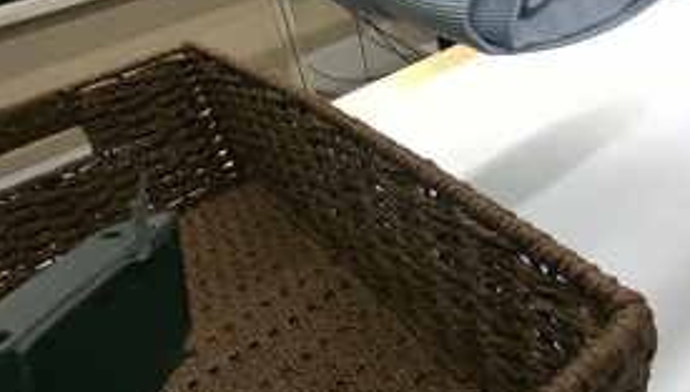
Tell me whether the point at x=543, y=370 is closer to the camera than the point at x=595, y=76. Yes
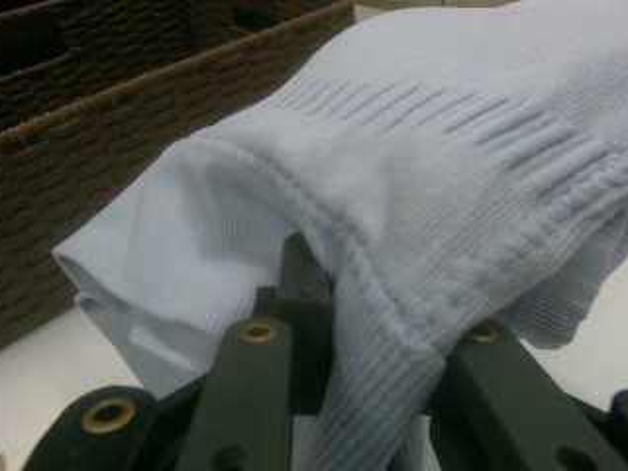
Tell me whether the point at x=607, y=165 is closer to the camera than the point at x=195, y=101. Yes
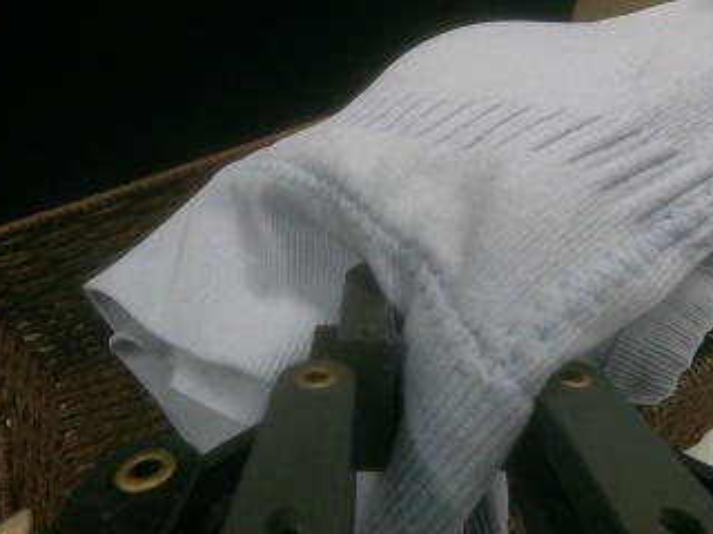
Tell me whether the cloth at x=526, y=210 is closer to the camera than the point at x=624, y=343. Yes
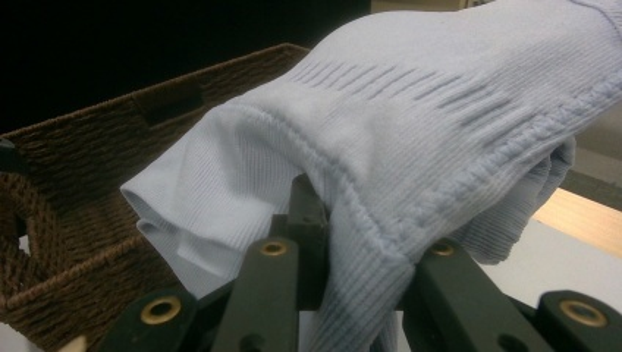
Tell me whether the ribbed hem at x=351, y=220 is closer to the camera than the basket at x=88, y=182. Yes
